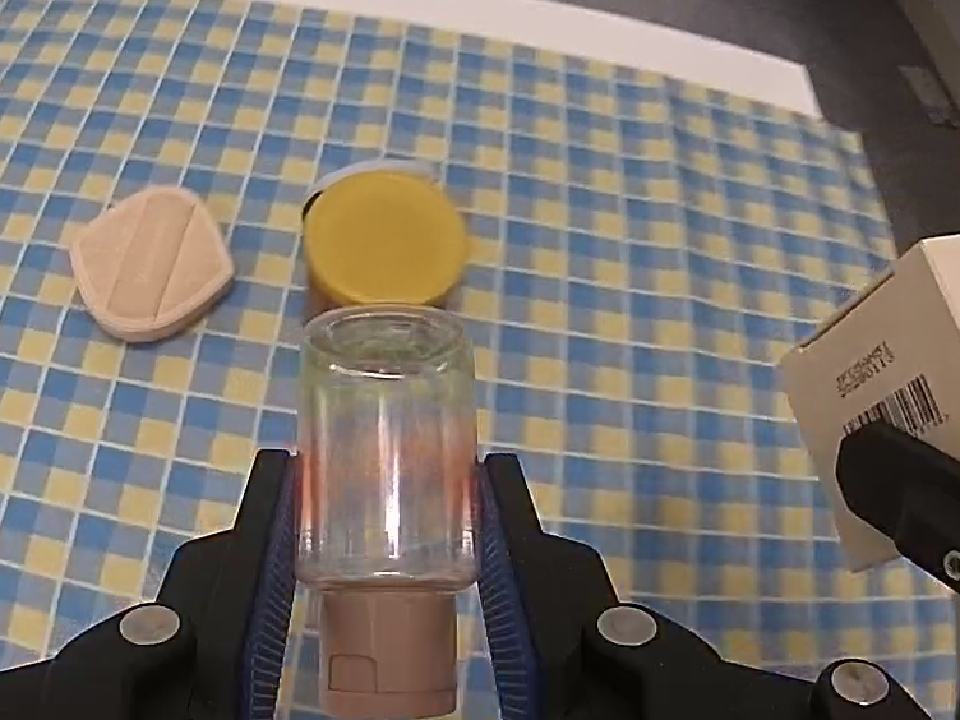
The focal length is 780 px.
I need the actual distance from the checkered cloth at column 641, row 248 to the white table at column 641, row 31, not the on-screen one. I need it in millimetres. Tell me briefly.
They're about 164 mm apart.

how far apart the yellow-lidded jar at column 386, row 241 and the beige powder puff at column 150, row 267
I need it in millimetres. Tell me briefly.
I get 98 mm.

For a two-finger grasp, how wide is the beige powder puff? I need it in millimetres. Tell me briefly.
Close to 64 mm.

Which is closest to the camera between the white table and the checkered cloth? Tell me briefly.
The checkered cloth is in front.

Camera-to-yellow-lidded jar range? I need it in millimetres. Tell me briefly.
264 mm, roughly.

